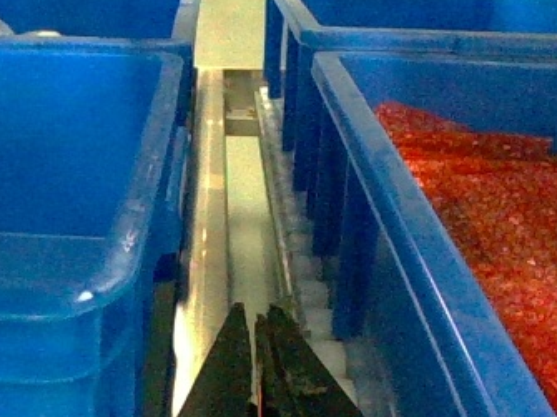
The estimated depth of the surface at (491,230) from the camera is 42.2 cm.
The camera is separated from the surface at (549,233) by 42.1 cm.
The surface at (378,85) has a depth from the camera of 52.4 cm.
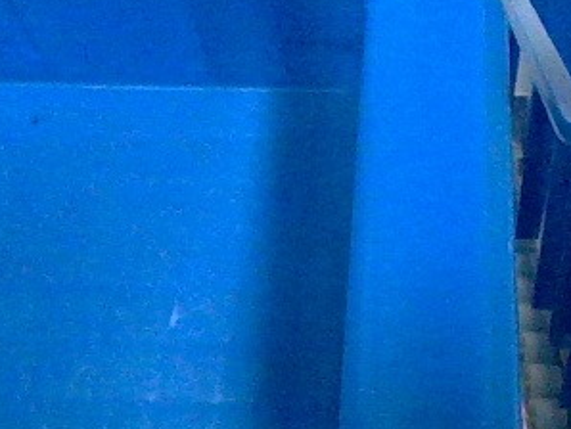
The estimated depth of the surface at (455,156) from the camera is 9.3 cm.
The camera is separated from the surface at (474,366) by 8.0 cm.
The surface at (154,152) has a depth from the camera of 29.8 cm.
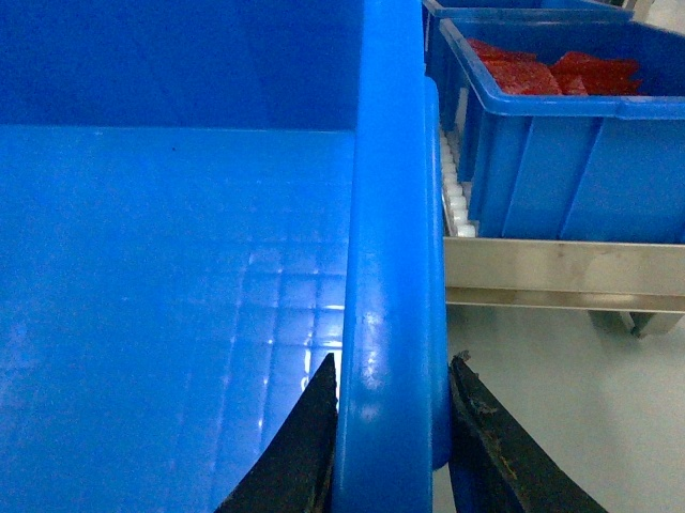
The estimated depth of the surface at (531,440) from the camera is 7.0 cm.
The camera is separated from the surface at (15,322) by 24.5 cm.
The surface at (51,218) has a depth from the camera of 27.5 cm.
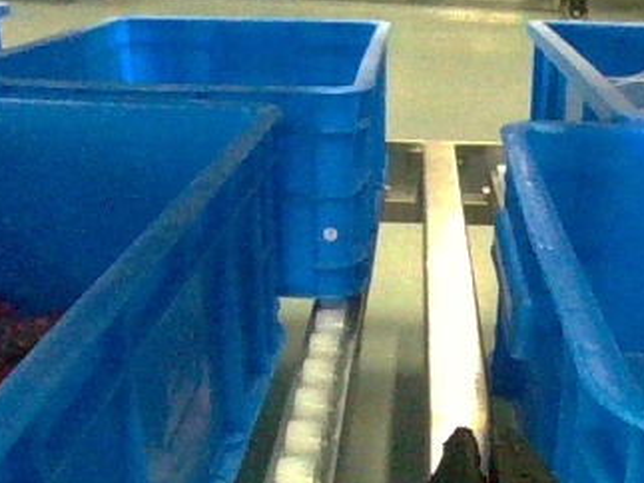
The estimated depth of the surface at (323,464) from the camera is 46.6 cm.
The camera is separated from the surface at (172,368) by 34.2 cm.
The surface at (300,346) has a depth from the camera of 62.1 cm.
